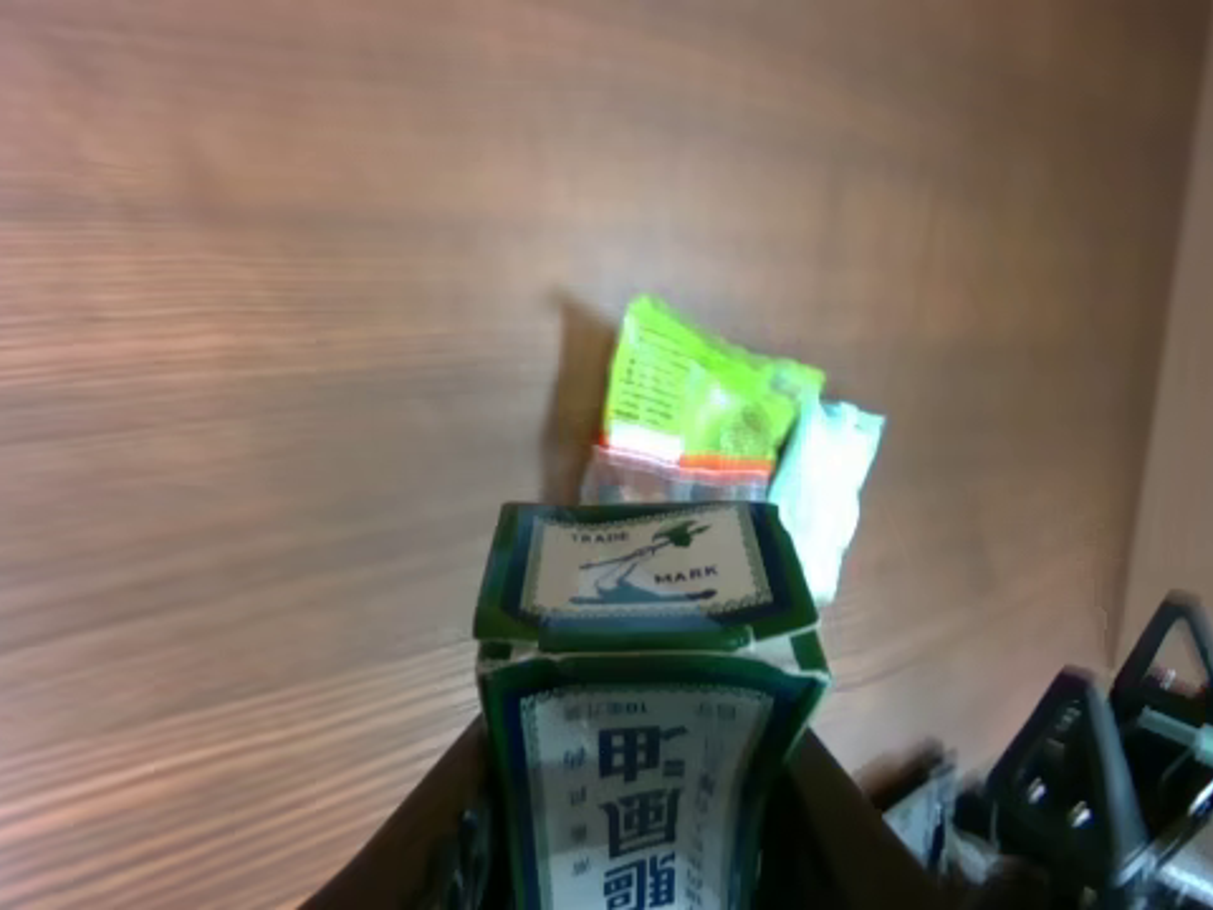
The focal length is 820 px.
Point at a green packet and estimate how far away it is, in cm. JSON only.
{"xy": [653, 673], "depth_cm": 7.1}
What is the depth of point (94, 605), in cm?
27.0
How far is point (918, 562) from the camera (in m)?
0.603
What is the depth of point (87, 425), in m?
0.260
